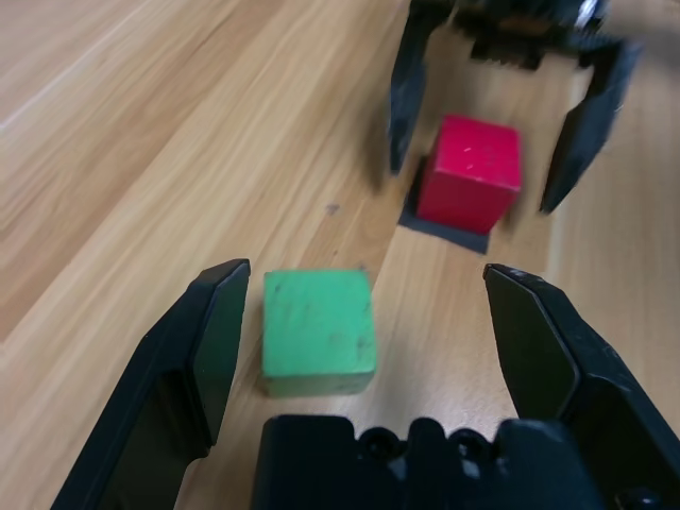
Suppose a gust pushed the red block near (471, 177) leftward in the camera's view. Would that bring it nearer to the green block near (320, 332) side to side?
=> yes
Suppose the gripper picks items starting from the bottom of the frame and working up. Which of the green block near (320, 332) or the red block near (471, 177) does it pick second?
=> the red block
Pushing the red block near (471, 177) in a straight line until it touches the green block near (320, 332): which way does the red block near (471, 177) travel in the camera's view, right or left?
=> left
